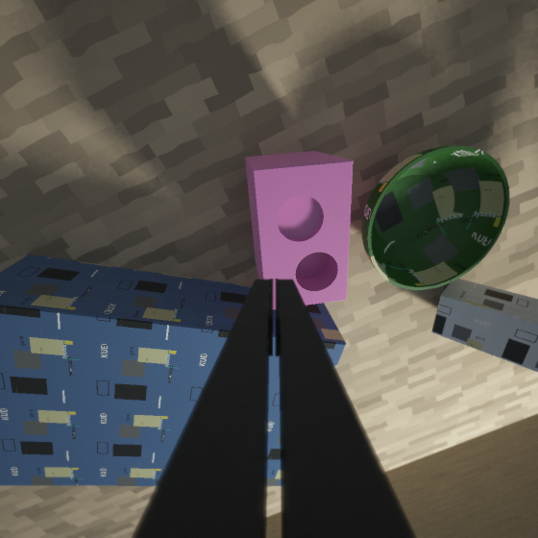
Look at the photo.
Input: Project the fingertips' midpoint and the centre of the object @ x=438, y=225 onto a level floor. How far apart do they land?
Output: 5.2 in.
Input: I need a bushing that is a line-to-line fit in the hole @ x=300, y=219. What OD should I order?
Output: 1.0 in.
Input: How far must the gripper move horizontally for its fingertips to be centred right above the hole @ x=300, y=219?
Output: 1.0 in.
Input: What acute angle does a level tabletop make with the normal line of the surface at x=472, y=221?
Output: 27 deg.
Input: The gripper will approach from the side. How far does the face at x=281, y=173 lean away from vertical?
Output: 89 deg.
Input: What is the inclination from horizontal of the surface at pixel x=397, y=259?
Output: 51 deg.
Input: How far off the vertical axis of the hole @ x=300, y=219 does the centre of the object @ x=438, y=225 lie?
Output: 4.3 in.
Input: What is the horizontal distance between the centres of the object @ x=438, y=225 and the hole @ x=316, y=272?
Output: 3.9 in.
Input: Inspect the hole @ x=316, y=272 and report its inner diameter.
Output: 1.0 in.
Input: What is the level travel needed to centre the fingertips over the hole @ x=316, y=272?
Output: 1.7 in.
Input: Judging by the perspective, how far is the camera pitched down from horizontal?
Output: 64 deg.
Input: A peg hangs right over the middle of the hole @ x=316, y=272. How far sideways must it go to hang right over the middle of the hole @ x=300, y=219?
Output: 1.4 in.
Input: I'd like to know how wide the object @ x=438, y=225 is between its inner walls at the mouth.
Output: 3.9 in.
